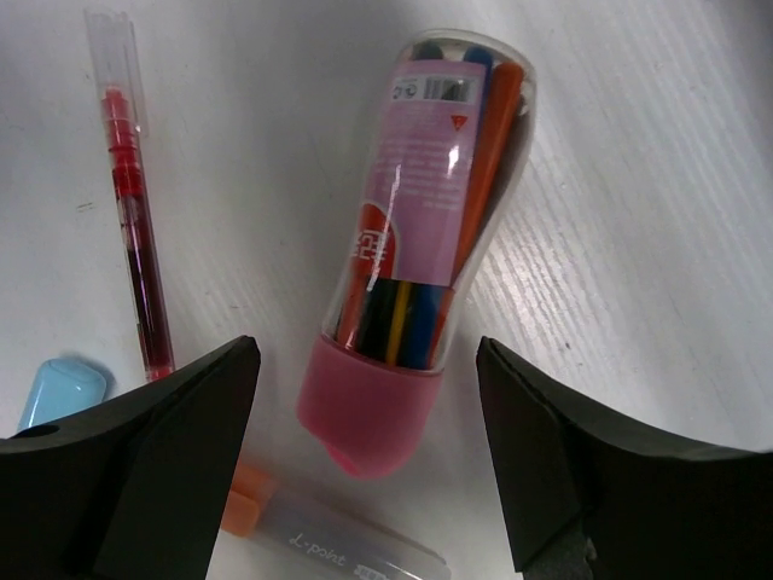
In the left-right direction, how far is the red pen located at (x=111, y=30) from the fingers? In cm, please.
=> Maybe 9.7 centimeters to the left.
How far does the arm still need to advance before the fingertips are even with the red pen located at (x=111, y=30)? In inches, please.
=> Close to 4.1 inches.
